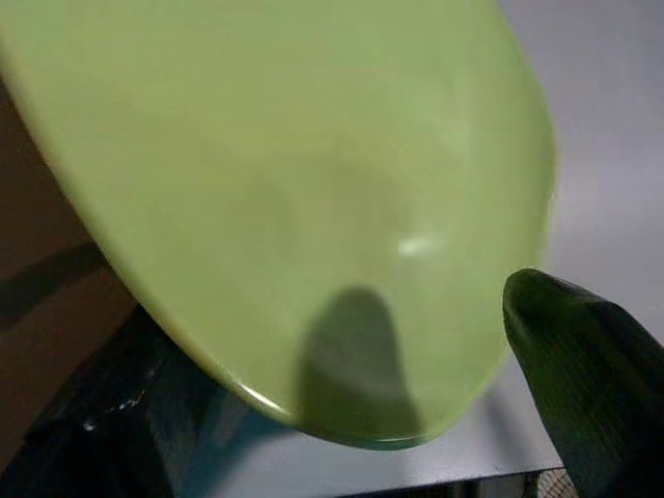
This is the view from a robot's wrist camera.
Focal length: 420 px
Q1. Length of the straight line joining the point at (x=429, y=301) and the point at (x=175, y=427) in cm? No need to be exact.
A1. 7

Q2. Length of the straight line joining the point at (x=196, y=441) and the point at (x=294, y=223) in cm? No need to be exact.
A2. 5

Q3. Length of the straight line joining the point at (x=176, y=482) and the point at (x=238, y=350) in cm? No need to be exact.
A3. 2

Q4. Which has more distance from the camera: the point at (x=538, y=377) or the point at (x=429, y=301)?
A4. point at (x=429, y=301)

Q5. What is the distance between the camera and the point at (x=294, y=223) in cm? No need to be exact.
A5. 9

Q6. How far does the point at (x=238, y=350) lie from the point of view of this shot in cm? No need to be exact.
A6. 7

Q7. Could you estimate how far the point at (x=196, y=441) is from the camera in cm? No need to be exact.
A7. 7

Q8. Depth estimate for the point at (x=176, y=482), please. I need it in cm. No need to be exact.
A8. 7

